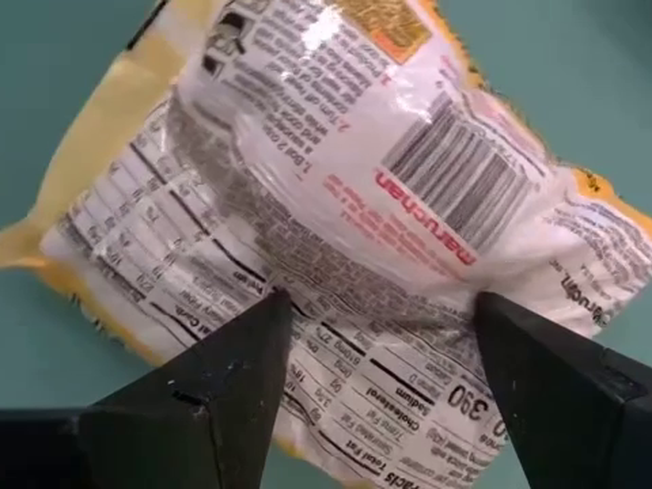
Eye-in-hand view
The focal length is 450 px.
Let me know if the teal bin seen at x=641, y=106 or the packet is nearer to the fingertips.
the packet
